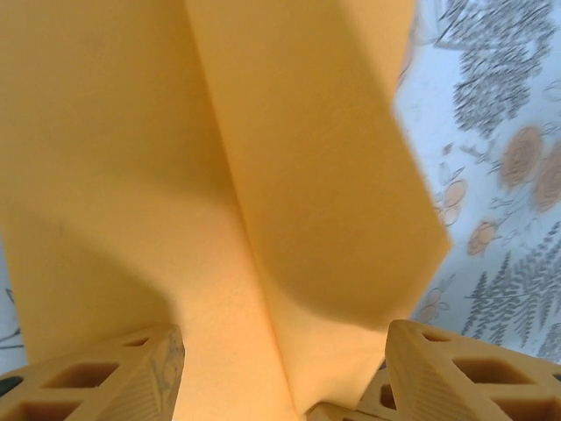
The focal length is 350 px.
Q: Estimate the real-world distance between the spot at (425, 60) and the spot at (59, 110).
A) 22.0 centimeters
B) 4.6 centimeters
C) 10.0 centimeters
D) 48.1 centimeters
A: C)
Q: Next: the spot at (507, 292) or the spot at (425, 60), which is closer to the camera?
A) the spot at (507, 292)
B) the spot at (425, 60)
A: B)
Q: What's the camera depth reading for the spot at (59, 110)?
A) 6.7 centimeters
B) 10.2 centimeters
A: A)
